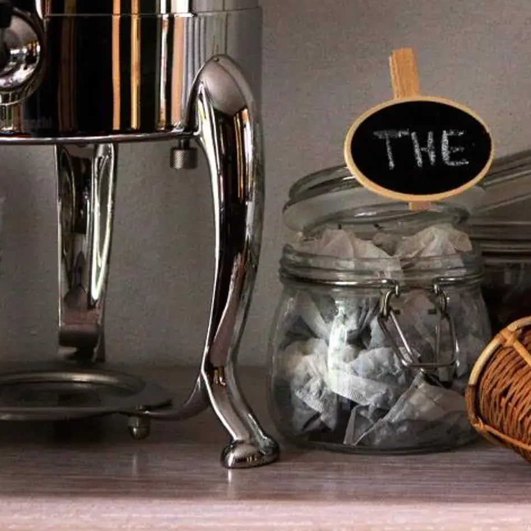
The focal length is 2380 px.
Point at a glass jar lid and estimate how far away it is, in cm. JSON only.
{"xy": [481, 197], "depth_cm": 100.5}
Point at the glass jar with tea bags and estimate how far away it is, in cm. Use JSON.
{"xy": [376, 330], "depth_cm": 92.9}
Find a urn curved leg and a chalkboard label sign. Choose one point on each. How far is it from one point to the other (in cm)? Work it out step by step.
Urn curved leg: at (231, 252), depth ≈ 92.8 cm
Chalkboard label sign: at (419, 149), depth ≈ 95.6 cm
Gap across the image ≈ 8.1 cm
Depth gap = 95.6 − 92.8 = 2.8 cm
Distance = √(gap across the image² + depth gap²) = √(8.1² + 2.8²) = 8.6 cm
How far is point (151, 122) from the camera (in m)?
0.91
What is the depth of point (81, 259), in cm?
101.8
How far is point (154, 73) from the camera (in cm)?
91.0
